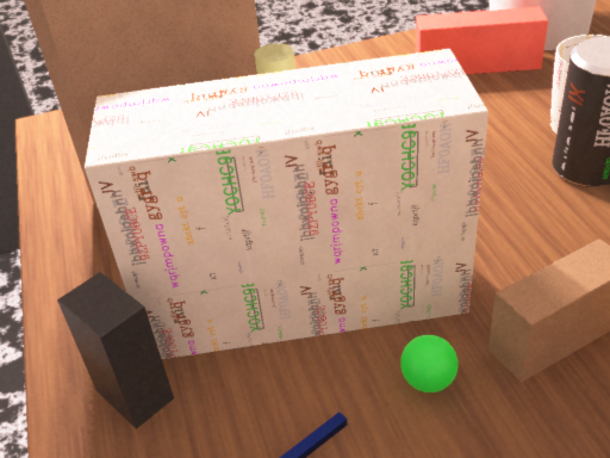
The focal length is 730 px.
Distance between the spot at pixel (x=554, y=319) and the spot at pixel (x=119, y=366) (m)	0.290
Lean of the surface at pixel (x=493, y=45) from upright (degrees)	0
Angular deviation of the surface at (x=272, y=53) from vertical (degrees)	90
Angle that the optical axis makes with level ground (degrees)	41
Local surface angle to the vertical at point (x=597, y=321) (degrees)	0
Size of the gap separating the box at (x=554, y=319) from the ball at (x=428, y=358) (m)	0.034
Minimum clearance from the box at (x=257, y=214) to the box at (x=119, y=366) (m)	0.009
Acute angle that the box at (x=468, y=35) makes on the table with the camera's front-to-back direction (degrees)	86
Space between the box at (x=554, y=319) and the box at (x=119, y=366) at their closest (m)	0.234
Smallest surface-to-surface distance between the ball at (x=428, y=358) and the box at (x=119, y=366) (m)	0.165
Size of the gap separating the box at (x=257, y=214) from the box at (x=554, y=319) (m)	0.037
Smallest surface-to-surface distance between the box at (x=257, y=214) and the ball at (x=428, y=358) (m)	0.038
